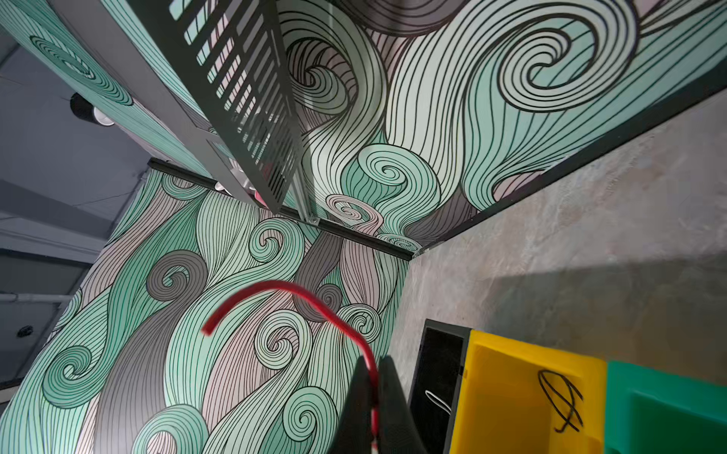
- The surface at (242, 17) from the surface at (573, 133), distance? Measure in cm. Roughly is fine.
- 35 centimetres
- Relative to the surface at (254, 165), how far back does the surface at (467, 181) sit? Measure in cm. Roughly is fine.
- 17 centimetres
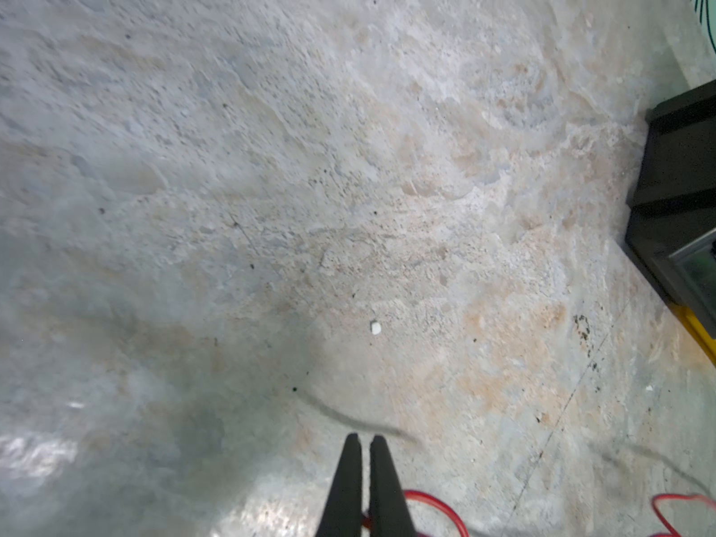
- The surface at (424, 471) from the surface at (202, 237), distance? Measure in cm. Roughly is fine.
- 14 centimetres
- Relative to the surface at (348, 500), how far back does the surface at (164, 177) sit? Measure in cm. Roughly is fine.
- 4 centimetres
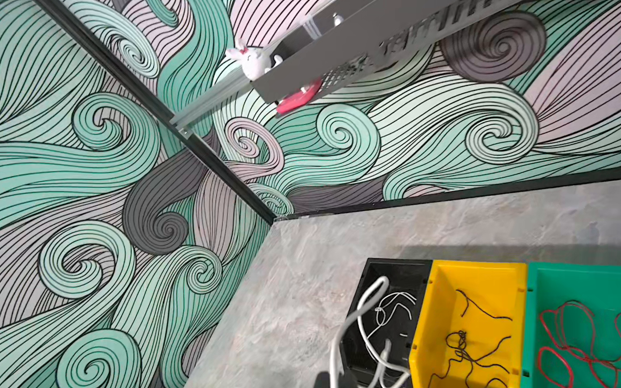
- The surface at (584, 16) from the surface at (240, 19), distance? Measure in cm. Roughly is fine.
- 51 centimetres
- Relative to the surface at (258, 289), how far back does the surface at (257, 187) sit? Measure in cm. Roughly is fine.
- 16 centimetres
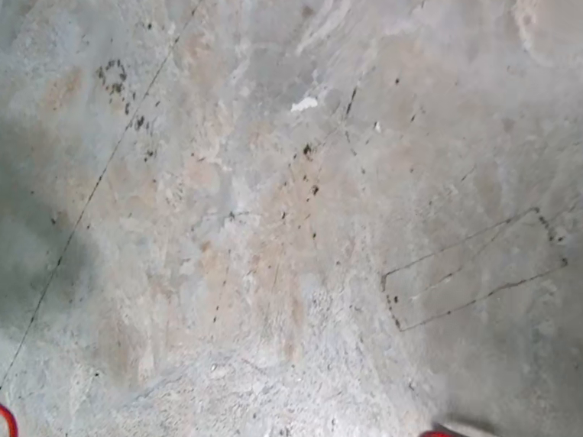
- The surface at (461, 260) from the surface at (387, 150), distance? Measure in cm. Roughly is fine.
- 4 centimetres
